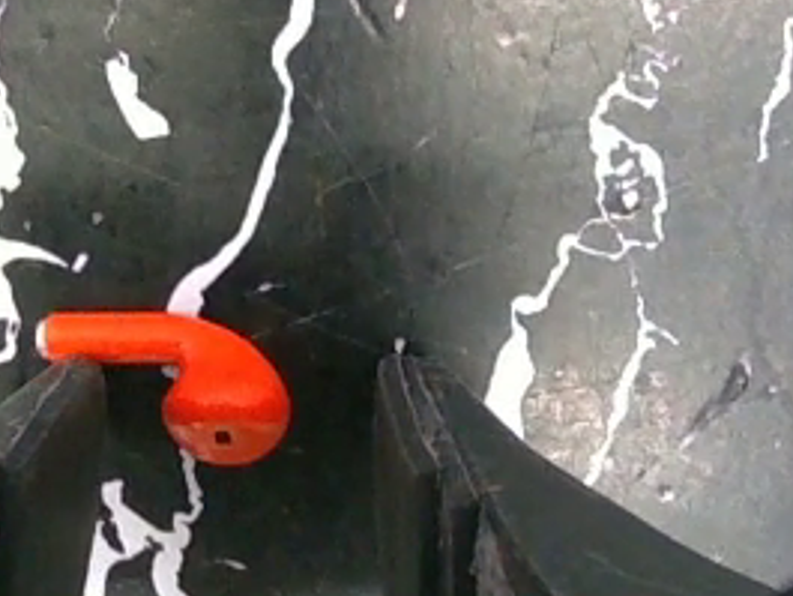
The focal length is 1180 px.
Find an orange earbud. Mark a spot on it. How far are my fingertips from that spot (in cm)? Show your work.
Where the fingertips would meet: at (237, 377), depth: about 14.9 cm
Orange earbud: at (228, 411), depth: about 14.6 cm
Ahead = object depth - fingertip depth = 14.6 - 14.9 = -0.3 cm
Right of the fingertips: about -0.1 cm
Down from the fingertips: about 0.4 cm
Distance = sqrt(ahead^2 + right^2 + down^2) = sqrt((-0.3)^2 + (-0.1)^2 + 0.4^2) = 0.5 cm
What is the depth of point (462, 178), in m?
0.147
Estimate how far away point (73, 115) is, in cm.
14.6
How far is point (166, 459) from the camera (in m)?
0.156
